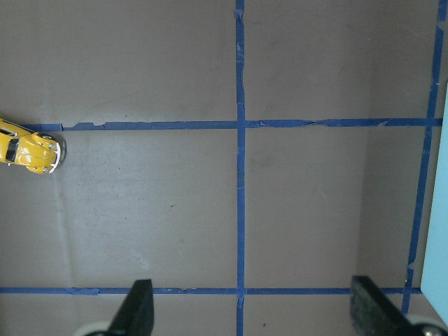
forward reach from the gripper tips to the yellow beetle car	251 mm.
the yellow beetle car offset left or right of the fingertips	257 mm left.
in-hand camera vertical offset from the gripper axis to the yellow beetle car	54 mm up.
